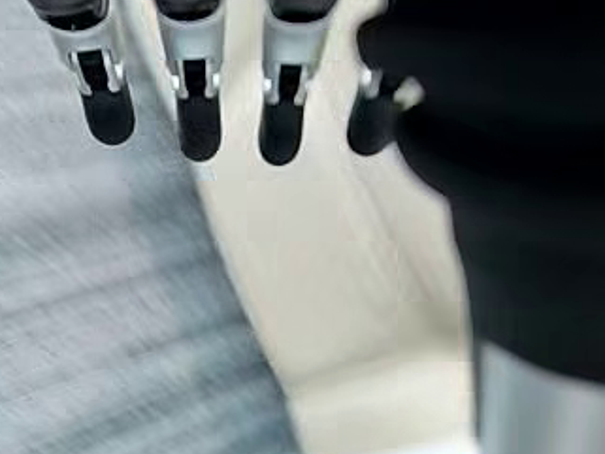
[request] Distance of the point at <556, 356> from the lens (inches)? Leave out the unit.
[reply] 2.6
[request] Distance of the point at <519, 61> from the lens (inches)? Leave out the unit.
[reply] 2.1
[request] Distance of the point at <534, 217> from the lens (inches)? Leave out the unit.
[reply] 2.3
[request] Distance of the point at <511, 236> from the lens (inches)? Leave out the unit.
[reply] 2.4
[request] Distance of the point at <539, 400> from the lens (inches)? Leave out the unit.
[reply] 2.7
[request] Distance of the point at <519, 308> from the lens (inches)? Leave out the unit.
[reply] 2.6
